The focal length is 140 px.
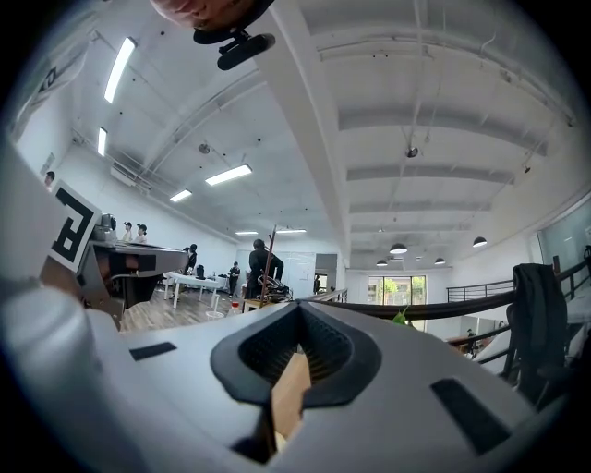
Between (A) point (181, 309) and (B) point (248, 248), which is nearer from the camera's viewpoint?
(A) point (181, 309)

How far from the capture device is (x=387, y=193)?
376.4 centimetres

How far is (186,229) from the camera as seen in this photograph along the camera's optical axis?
4.97 meters

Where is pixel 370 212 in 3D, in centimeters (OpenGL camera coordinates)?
(250.6, 79.9, -449.3)

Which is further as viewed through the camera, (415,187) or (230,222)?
(230,222)

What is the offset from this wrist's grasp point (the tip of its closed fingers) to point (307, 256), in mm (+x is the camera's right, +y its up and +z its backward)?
(439, -851, -6046)

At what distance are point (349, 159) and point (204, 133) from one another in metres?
3.38

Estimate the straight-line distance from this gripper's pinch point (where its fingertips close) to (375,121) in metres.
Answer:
2.95

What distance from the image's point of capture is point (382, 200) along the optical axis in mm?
4161

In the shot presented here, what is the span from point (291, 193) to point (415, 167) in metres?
3.60

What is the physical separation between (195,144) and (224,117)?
1.22m

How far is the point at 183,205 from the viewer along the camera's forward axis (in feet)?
15.06

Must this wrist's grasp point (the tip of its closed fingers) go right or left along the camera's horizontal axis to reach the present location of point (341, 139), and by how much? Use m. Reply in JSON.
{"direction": "right", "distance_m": 0.887}

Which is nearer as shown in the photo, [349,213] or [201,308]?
[201,308]

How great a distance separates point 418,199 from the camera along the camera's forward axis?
3.64 m

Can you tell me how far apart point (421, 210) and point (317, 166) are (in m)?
4.70

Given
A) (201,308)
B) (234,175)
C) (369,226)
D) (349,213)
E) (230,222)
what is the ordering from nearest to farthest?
(234,175)
(201,308)
(349,213)
(369,226)
(230,222)

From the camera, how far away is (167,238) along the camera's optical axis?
423.4cm

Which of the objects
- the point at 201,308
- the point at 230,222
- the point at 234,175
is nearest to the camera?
the point at 234,175

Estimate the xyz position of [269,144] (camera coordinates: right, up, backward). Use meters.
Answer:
(-0.640, 2.018, -2.734)

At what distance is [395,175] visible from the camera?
2.93 metres

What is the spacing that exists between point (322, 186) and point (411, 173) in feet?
9.99

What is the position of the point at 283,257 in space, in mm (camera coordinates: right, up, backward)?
(-703, -985, -6397)

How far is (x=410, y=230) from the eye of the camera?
191.41 inches

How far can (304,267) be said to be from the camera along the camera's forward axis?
19.754 feet

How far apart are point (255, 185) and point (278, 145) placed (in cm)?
172.0

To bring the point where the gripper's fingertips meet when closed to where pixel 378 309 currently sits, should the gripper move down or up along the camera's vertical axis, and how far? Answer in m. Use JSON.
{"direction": "down", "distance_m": 0.372}
